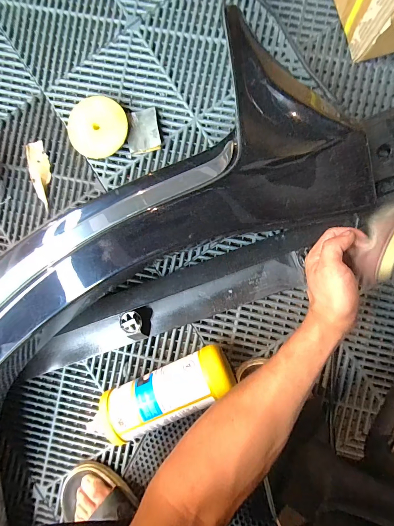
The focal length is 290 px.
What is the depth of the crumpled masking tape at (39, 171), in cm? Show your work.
Endpoints: (31, 142), (47, 211)
Actual span ≈ 12.7 cm
Span in the image = √((47 − 31)² + (211 − 142)²) = 71 px
Depth = focal length × actual span ÷ span in the image = 290 × 12.7 ÷ 71 = 51.9 cm
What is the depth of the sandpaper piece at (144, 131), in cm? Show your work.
Endpoints: (144, 109), (144, 154)
Actual span ≈ 7.8 cm
Span in the image = 154 − 109 = 45 px
Depth = focal length × actual span ÷ span in the image = 290 × 7.8 ÷ 45 = 50.3 cm
